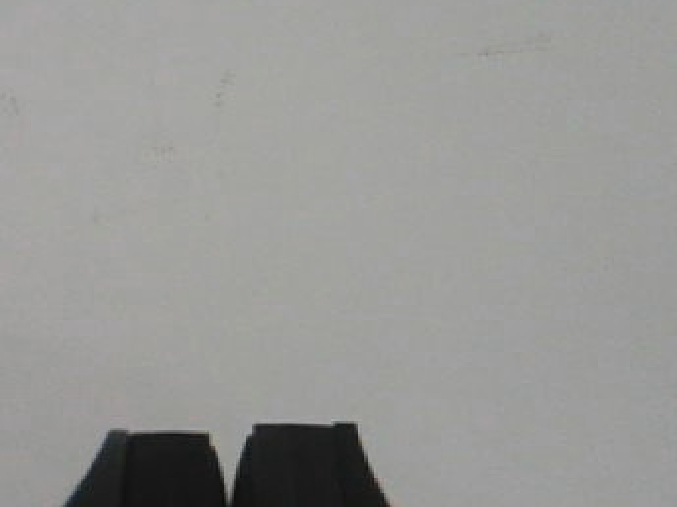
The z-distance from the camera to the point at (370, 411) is 79.2 centimeters.
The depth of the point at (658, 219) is 83.8 centimeters.
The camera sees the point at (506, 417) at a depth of 81.1 centimeters.
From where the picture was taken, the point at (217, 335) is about 77.5 centimeters away.
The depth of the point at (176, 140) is 77.5 centimeters.
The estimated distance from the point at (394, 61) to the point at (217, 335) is 26.7 centimeters.
